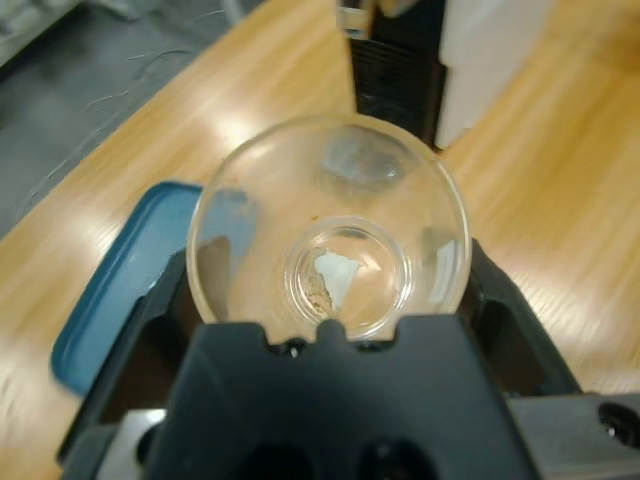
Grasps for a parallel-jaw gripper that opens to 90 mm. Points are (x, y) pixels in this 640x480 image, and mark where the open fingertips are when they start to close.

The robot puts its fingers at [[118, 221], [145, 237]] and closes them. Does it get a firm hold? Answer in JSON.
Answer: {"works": true}

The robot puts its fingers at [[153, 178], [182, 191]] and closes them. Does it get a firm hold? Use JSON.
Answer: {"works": false, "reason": "slips"}

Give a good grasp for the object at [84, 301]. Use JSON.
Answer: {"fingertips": [[105, 245], [123, 270]]}

